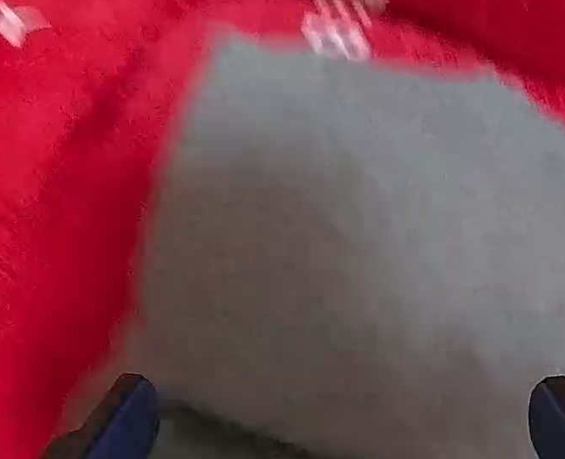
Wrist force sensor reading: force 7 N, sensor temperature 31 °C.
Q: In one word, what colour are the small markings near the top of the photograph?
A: White
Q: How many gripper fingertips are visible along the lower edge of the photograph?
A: Two fingertips
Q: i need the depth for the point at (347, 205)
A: 7.2in.
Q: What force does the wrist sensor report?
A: The wrist sensor reports a force of 7 N.
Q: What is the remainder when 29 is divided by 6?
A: The remainder when 29 is divided by 6 is 5.
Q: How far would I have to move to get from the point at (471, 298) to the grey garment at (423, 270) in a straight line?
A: 0.7in.
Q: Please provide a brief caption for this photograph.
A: A blurred close-up shows a piece of grey fabric lying on a red cloth.
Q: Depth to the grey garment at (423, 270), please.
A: 6.8in.
